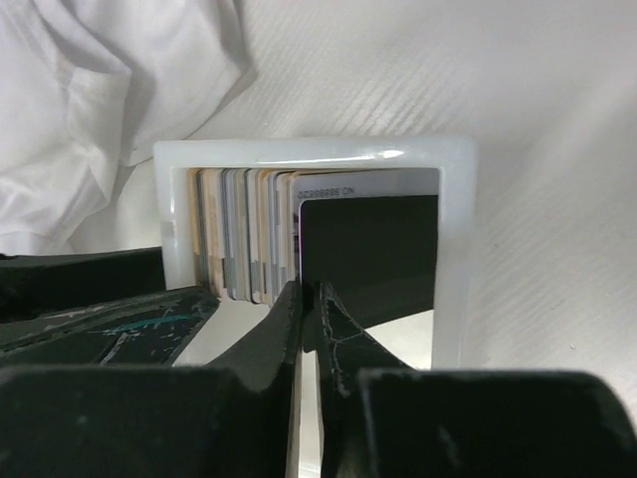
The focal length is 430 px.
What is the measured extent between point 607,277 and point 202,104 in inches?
8.58

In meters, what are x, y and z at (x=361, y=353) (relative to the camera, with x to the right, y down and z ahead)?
(0.009, 0.022, 0.085)

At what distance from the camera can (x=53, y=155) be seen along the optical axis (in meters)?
0.262

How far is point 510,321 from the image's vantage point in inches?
8.14

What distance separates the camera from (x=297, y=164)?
0.151 m

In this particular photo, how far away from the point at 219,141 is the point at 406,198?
7.3cm

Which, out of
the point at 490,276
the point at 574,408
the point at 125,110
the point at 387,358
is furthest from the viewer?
the point at 125,110

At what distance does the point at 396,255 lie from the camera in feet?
0.511

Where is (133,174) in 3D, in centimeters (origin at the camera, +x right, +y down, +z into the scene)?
(-11.8, -4.1, 27.3)

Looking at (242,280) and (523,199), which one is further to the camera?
(523,199)

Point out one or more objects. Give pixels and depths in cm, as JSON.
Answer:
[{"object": "end card", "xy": [370, 249], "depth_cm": 15.4}]

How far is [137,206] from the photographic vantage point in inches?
10.93

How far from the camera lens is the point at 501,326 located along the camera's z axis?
0.685 ft

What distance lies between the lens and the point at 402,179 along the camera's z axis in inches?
5.67

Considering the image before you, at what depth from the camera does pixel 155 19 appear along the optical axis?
22.4cm

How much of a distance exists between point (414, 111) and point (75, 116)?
0.180 meters

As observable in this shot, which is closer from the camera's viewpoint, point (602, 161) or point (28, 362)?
point (28, 362)

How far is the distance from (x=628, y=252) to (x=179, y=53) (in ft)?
0.767
